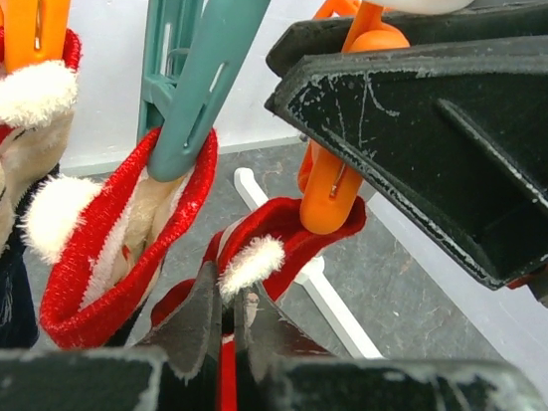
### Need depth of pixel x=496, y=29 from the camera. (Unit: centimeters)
11.4

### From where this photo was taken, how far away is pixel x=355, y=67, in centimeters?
9.6

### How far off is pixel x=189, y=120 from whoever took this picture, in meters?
0.105

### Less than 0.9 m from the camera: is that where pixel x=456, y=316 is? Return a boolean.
true

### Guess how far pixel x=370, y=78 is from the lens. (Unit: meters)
0.097

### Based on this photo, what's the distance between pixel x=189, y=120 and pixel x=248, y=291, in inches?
1.8

